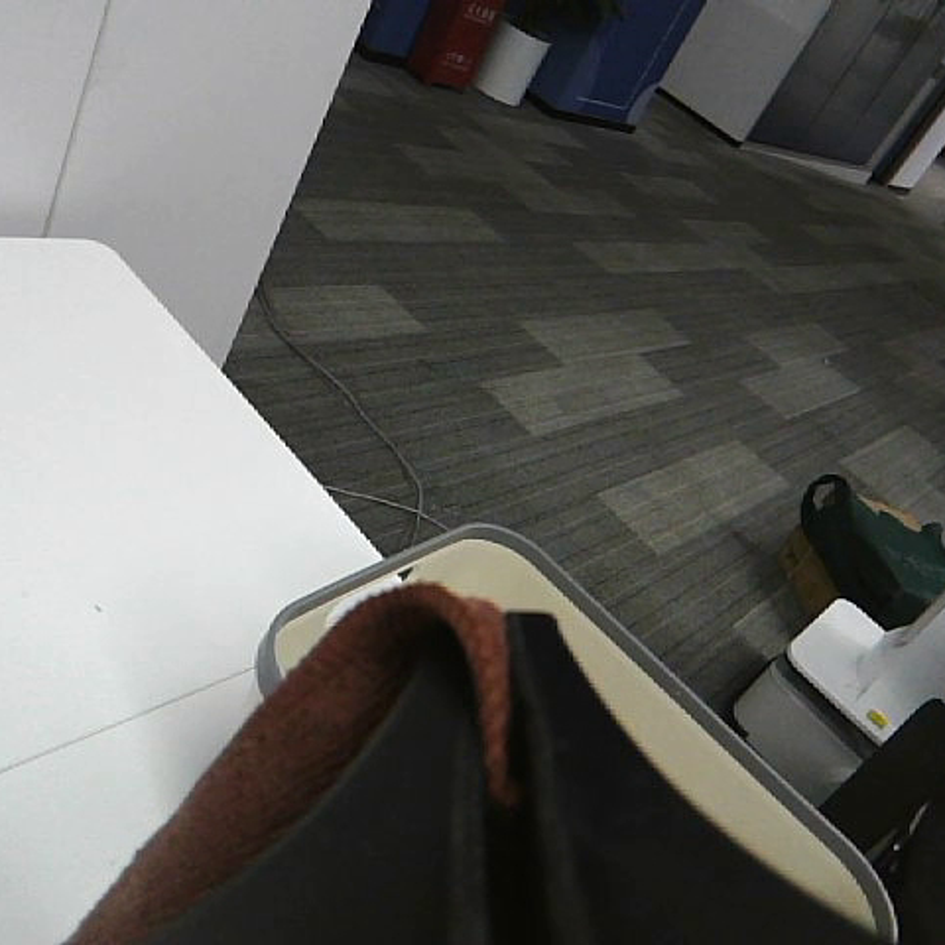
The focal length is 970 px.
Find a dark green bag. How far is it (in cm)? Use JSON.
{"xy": [884, 566], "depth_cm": 249.0}
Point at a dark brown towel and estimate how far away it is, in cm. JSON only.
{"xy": [294, 747], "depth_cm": 11.6}
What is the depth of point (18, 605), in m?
0.71
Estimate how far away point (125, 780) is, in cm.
64.6
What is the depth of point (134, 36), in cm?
109.8
